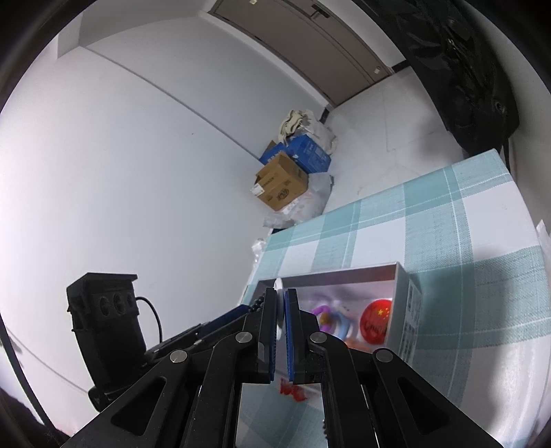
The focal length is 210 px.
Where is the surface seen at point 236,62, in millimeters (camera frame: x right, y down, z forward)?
(-419, -1649, 1436)

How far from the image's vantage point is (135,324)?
0.16 m

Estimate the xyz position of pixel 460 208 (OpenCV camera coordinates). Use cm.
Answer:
(18.0, -3.1, 15.5)

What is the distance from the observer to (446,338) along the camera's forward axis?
11.3 cm

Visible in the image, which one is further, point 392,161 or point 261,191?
point 261,191

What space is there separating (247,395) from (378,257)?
249 millimetres

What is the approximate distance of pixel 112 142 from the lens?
2.589 feet

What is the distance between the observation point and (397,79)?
1.32m

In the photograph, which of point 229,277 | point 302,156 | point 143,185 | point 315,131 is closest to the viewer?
point 143,185

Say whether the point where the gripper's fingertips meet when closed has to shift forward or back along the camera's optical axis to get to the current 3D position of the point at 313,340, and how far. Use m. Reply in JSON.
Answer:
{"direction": "back", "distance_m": 0.054}

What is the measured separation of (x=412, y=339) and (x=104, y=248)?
112.0 cm

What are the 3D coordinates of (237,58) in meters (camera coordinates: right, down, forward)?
(-0.421, -1.726, 1.454)

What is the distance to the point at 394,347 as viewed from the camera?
10.6 centimetres

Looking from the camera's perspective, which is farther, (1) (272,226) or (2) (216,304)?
(1) (272,226)

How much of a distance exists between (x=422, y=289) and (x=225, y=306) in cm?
107.6

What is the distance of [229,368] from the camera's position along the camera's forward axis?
0.06 meters

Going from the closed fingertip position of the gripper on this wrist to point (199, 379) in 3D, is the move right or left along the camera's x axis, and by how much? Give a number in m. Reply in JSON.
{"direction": "left", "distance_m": 0.031}

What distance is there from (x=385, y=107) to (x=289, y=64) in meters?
1.27

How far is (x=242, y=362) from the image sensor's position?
0.07 meters

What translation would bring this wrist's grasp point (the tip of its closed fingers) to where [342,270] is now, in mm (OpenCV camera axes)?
(48, -11, 36)

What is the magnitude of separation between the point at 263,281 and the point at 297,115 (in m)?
1.33

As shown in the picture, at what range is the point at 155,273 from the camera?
0.90m

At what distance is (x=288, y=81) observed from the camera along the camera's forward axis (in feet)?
6.04

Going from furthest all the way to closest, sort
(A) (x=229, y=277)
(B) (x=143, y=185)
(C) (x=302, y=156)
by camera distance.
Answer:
(C) (x=302, y=156), (A) (x=229, y=277), (B) (x=143, y=185)

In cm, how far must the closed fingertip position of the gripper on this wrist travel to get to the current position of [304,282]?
9.1

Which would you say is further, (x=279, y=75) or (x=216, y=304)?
(x=279, y=75)

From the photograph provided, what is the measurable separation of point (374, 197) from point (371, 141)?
1136 mm
